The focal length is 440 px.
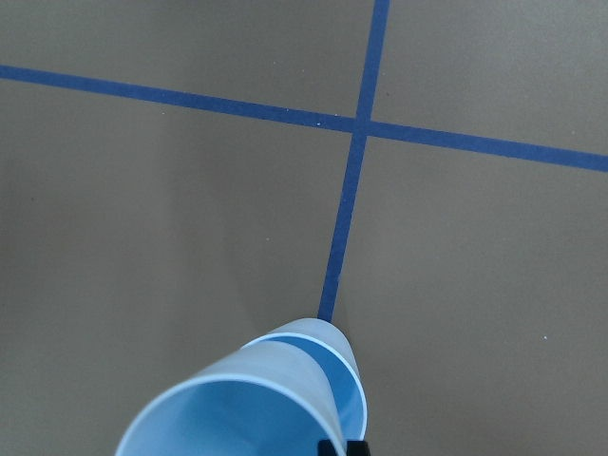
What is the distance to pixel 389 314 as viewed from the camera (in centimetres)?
29.2

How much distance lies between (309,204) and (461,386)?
0.510 ft

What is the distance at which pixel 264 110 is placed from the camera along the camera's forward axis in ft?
0.988

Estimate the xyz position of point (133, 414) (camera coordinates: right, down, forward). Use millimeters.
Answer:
(-125, 138, 321)

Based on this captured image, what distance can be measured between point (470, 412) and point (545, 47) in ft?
0.781

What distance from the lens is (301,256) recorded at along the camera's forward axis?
11.78 inches

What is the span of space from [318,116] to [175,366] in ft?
0.667

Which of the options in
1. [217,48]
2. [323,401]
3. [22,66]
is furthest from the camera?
[22,66]

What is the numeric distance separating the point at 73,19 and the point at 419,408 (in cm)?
37.0

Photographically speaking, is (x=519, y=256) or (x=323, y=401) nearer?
(x=323, y=401)

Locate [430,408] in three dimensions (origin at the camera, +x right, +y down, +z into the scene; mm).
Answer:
(84, 120, 289)

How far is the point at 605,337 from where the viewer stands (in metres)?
0.272

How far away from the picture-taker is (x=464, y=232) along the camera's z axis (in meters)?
0.284

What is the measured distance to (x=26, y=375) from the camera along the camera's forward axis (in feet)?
1.092

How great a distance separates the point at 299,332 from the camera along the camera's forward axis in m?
0.256

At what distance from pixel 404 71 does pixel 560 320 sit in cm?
18.8

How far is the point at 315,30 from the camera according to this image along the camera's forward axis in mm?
295

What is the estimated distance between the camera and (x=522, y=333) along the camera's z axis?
0.917ft

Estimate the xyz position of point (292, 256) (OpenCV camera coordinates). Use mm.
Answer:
(-8, 20, 300)

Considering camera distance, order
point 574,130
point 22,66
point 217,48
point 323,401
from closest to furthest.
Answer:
point 323,401, point 574,130, point 217,48, point 22,66

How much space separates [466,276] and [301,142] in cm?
14.1

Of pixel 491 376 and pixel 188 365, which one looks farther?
pixel 188 365

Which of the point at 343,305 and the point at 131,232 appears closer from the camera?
the point at 343,305
